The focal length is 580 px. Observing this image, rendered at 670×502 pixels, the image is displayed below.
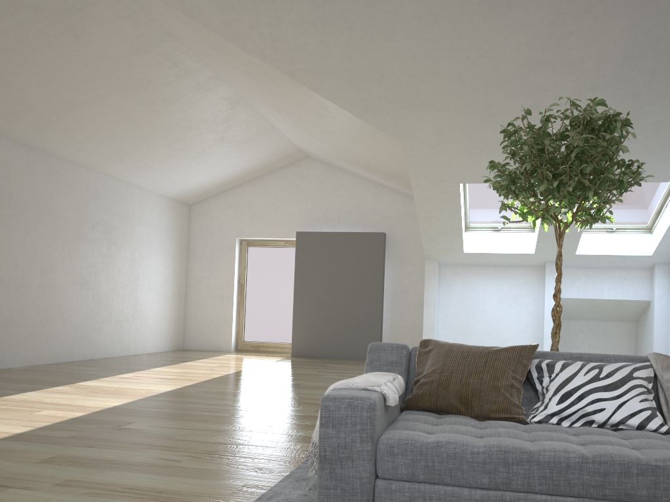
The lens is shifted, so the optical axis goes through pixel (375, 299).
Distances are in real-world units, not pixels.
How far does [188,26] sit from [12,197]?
330 cm

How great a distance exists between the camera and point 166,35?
6095 millimetres

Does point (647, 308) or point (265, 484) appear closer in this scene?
point (265, 484)

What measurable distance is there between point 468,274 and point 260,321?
4160 millimetres

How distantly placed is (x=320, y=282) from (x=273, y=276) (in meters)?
1.20

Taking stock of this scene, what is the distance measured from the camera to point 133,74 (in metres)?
6.55

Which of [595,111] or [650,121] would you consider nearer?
[595,111]

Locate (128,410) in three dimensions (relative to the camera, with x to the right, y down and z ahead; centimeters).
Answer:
(-193, 87, 454)

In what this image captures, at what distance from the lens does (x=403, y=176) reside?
28.5ft

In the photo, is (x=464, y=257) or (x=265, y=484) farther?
(x=464, y=257)

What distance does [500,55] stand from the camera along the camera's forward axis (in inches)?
209

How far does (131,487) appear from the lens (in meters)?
2.65

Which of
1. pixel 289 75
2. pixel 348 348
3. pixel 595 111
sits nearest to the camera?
pixel 595 111

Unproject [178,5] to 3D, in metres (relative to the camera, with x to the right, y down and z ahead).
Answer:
(-1.75, -2.61, 5.17)

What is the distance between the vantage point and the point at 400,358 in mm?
2799

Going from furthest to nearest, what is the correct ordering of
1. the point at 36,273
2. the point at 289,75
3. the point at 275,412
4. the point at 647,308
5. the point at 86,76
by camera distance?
the point at 647,308 > the point at 36,273 > the point at 86,76 > the point at 289,75 > the point at 275,412

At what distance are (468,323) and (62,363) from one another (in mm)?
5902

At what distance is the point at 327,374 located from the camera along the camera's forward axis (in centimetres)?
768

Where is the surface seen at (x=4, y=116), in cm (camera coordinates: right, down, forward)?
(-415, -205, 650)

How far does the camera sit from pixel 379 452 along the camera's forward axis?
79.3 inches

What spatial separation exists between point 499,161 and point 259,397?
12.5 feet

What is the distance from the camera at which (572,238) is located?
819 cm

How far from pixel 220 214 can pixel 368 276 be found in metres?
3.21
